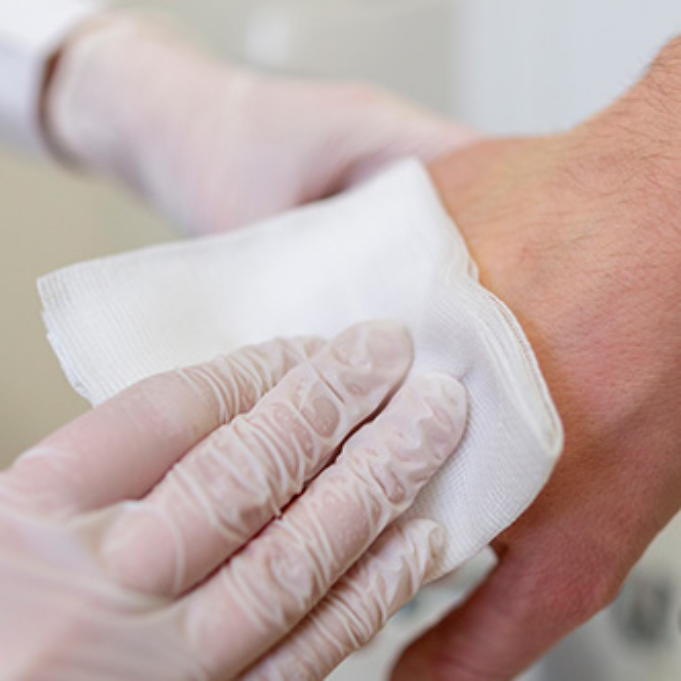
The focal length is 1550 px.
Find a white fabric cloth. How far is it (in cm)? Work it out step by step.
Location: (323, 300)
Edge pixels: (48, 275), (548, 394)
Size in pixels = √((548 − 48)² + (394 − 275)²) = 514 px
Actual size ≈ 9.8 cm
Distance = focal length × actual size ÷ size in pixels = 1550 × 9.8 ÷ 514 = 29.6 cm
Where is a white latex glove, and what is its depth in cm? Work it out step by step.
Location: (222, 126)
Edge pixels: (46, 97), (472, 138)
Size in pixels = √((472 − 46)² + (138 − 97)²) = 428 px
Actual size ≈ 11.8 cm
Distance = focal length × actual size ÷ size in pixels = 1550 × 11.8 ÷ 428 = 42.7 cm
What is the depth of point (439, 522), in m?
0.288
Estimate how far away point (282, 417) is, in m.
0.280
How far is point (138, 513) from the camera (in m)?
0.266
